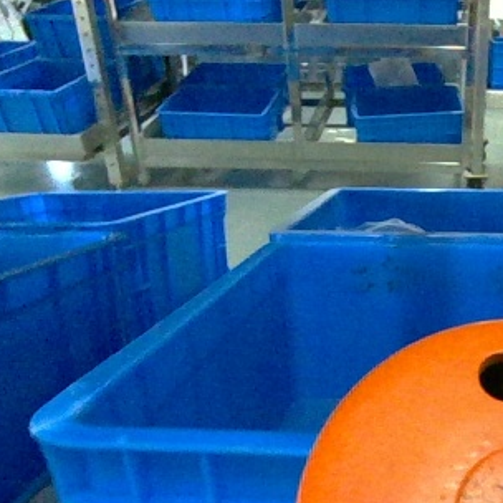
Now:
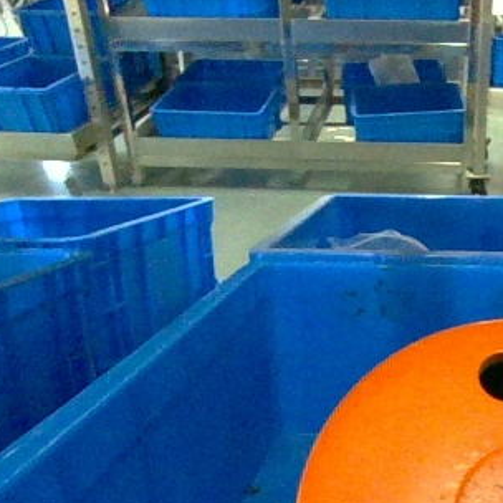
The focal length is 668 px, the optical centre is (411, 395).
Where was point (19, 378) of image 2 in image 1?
[66, 342]
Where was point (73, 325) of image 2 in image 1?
[110, 299]
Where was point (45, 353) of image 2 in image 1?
[87, 322]
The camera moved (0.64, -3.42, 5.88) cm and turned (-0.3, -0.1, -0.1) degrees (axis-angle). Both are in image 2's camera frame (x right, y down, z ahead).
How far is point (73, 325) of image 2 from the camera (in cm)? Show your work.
Match in image 1: (110, 299)
Lens distortion: small
With the camera's turn undone = (110, 299) rotated by (0.3, 0.1, 0.1) degrees = (111, 295)
Disparity in x = 111 - 73 = 38 px
Pixels from centre = 111 - 411 = -300 px
Depth = (focal length · move right - pixels from centre · move ahead) / disparity = (668 · 0.64 - (-300) · 5.88) / 38 = (427.52 - (-1764)) / 38 = 2191.52 / 38 = 57.7 cm
